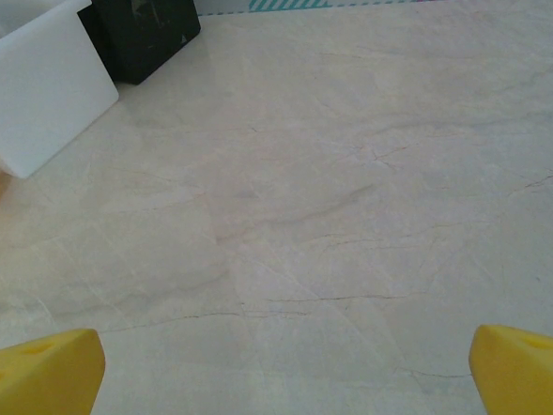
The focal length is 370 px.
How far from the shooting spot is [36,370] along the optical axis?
0.232ft

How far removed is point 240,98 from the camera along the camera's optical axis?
0.949 feet

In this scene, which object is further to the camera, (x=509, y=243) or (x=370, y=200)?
(x=370, y=200)

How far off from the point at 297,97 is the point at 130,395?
22.0cm

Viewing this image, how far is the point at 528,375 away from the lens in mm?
72

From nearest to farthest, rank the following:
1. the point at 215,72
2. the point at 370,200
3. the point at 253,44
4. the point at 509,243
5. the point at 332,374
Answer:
the point at 332,374 → the point at 509,243 → the point at 370,200 → the point at 215,72 → the point at 253,44

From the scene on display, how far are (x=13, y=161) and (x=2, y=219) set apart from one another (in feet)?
0.130

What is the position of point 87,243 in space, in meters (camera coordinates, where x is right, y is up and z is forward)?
(-0.109, -0.021, 0.214)

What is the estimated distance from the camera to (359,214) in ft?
0.662

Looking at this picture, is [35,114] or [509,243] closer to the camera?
[509,243]

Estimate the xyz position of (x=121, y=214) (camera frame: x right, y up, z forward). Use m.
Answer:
(-0.094, -0.004, 0.225)

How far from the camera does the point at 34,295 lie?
19.6 cm

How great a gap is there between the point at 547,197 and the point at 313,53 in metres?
0.211

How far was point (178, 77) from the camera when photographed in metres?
0.322

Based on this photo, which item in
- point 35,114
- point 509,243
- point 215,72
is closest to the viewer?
point 509,243

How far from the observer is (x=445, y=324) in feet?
0.519

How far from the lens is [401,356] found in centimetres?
15.2

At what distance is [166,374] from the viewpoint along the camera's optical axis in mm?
160

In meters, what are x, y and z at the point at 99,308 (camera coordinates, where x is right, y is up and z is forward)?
(-0.089, -0.051, 0.185)

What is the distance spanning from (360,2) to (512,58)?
17.5 centimetres

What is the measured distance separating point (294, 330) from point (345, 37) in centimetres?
27.2

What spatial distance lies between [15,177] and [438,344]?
0.286 metres

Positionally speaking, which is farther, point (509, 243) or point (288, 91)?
point (288, 91)
